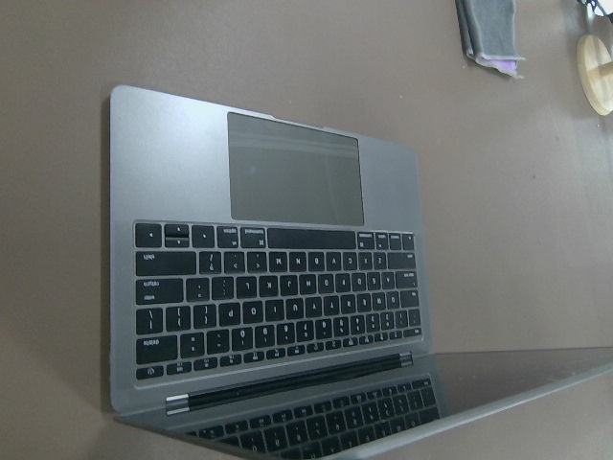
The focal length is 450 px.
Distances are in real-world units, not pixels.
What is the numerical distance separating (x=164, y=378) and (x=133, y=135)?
0.534ft

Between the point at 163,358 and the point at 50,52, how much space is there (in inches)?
8.28

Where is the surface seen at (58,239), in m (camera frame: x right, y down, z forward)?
(-0.152, 0.004, 0.273)

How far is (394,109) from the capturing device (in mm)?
476

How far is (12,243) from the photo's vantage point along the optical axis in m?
0.26

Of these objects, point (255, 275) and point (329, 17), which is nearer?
point (255, 275)

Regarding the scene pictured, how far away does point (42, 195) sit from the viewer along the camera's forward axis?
0.890ft

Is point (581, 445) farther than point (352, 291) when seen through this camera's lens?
Yes

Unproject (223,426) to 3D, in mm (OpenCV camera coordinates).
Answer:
(-41, 96, 219)

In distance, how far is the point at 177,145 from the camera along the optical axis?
31.8 centimetres

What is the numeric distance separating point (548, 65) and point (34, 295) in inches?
30.53

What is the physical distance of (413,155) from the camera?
472 mm

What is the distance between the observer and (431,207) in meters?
0.49

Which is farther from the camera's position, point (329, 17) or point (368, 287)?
point (329, 17)

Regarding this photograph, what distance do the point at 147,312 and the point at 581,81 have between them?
2.744 ft

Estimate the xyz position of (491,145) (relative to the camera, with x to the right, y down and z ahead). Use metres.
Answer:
(0.242, -0.114, 0.583)

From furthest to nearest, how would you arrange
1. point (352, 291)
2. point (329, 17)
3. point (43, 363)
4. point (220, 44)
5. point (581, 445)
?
point (581, 445), point (329, 17), point (352, 291), point (220, 44), point (43, 363)

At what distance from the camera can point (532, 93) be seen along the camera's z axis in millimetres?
669

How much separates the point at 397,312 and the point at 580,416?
1.348 feet

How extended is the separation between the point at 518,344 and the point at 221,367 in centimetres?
40.9

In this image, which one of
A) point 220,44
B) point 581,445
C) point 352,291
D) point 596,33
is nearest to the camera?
point 220,44

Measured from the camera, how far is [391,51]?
486 millimetres

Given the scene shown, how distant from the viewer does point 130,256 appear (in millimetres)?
288
